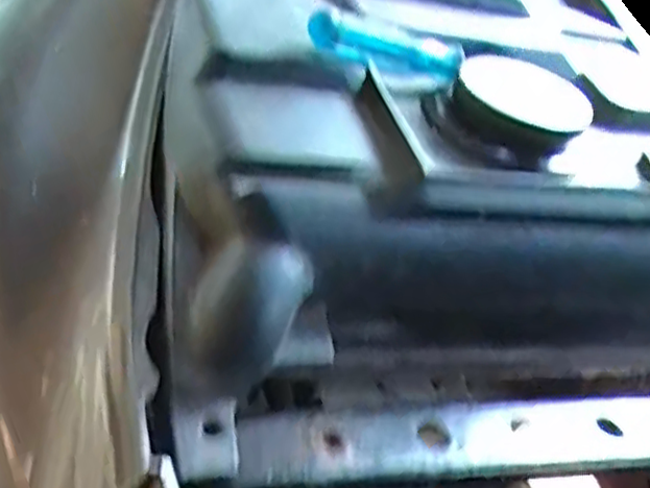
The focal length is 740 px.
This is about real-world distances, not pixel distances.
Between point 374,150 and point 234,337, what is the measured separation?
3.24 inches

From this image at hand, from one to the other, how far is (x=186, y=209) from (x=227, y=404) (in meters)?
0.067

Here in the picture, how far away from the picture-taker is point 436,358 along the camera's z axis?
281mm

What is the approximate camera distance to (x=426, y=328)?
0.271 m

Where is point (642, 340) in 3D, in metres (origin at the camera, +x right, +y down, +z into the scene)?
(0.133, 0.040, 0.311)

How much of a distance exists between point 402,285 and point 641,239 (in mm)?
102

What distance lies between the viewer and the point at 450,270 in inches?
10.15

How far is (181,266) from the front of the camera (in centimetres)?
24.2

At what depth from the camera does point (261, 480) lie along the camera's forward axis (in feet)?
0.722

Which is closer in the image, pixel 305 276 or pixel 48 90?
pixel 305 276

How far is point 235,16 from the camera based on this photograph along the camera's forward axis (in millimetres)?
280

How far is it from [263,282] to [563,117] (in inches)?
5.57

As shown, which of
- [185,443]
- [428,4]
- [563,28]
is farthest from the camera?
[563,28]

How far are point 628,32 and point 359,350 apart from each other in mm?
255

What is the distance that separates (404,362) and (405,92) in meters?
0.107

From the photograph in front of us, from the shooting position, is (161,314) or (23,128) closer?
(161,314)

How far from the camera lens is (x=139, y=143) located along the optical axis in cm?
27.0

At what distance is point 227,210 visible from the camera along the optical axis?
0.239 meters

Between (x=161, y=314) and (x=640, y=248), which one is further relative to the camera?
(x=640, y=248)

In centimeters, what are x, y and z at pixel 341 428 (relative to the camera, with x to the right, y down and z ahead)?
(0.5, 5.8, 23.4)

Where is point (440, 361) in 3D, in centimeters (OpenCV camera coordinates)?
(4.4, 4.5, 28.3)

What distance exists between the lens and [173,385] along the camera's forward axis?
0.220m

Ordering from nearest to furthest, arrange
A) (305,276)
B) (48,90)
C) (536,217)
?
(305,276), (536,217), (48,90)
